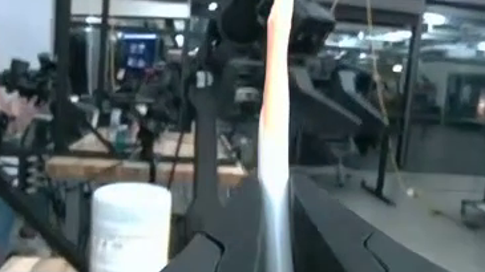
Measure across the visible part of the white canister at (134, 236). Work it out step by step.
Physical span ≈ 10.3 cm
Endpoints: (91, 236), (169, 236)
Span in the image = 169 - 91 = 78 px
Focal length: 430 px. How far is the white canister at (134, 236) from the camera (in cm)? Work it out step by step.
Depth = focal length · physical span / span in the image = 430 · 10.3 / 78 = 56.8 cm
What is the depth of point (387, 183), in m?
5.278
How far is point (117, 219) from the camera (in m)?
0.558
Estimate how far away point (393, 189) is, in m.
5.172
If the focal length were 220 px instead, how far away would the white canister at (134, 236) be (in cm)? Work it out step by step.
Depth = focal length · physical span / span in the image = 220 · 10.3 / 78 = 29.1 cm
